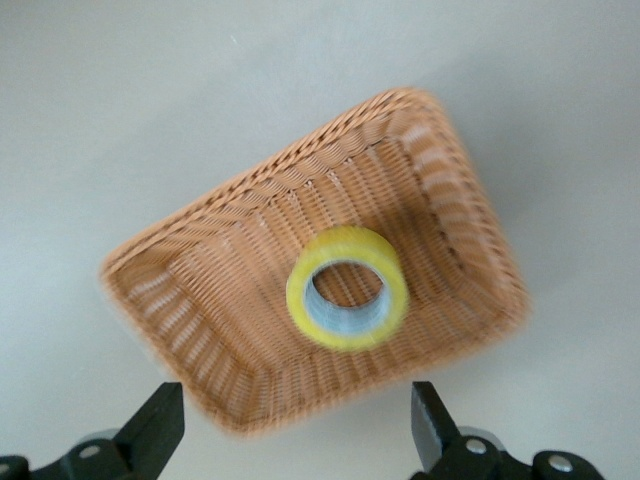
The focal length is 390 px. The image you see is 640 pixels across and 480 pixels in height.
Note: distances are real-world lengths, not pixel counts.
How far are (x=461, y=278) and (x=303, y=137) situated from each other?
0.218 meters

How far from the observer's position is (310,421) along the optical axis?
478 mm

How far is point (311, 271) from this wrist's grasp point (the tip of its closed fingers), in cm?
18.8

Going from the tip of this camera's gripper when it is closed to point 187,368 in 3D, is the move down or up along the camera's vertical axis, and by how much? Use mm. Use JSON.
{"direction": "down", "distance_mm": 67}

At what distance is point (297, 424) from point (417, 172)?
1.107 feet

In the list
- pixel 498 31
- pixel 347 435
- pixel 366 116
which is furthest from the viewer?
pixel 347 435

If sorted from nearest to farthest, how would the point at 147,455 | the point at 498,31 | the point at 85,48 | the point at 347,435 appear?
the point at 147,455 < the point at 498,31 < the point at 85,48 < the point at 347,435

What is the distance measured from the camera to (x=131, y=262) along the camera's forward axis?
1.179 ft

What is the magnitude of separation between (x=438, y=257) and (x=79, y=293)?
40.0cm

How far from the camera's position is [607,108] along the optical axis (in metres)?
0.336

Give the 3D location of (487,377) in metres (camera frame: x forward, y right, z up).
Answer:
(0.437, 0.187, -0.151)

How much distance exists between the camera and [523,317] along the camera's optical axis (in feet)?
1.113

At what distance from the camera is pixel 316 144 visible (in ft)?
1.011

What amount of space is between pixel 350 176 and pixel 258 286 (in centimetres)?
15.4

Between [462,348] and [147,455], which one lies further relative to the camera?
[462,348]

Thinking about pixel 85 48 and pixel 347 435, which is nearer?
pixel 85 48

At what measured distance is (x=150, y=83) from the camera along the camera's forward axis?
356 millimetres

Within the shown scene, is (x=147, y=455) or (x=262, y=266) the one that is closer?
(x=147, y=455)

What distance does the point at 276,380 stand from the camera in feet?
1.455

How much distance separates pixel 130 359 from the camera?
1.524ft

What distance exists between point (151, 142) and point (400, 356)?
32.3 cm

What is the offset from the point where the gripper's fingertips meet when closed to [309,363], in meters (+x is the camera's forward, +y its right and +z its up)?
(0.271, -0.005, -0.072)

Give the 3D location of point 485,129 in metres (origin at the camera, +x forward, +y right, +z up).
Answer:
(0.349, 0.147, 0.104)

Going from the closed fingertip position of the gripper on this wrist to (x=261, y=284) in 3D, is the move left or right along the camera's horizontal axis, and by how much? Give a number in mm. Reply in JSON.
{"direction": "left", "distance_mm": 56}

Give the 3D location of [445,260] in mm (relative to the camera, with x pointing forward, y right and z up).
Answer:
(392, 124, -16)

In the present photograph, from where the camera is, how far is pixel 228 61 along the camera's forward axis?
345 millimetres

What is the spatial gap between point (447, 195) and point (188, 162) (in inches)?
9.70
